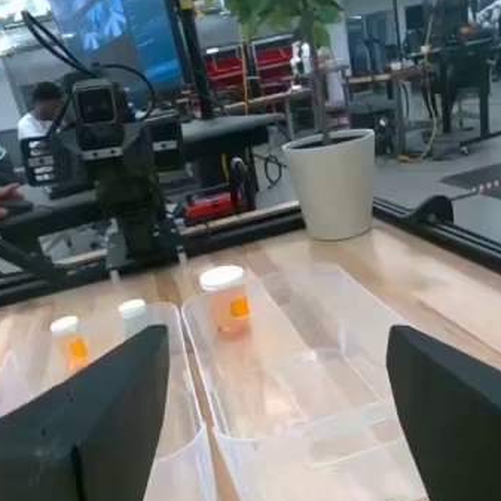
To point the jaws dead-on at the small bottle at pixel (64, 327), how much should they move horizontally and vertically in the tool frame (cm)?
16.6 cm to the left, 17.6 cm down
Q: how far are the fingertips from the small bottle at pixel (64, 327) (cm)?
Approx. 40.3 cm
